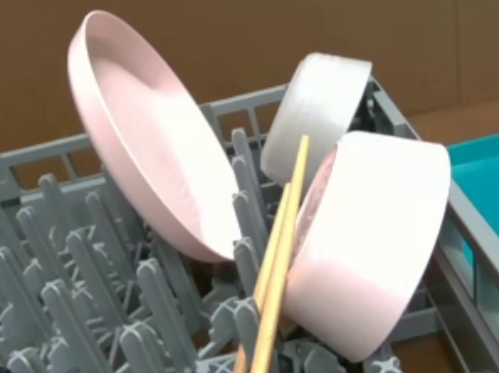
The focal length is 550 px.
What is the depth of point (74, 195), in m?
0.48
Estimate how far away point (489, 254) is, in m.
0.22
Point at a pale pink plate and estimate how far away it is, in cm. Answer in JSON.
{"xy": [160, 152], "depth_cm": 38.6}
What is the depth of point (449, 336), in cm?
29.5
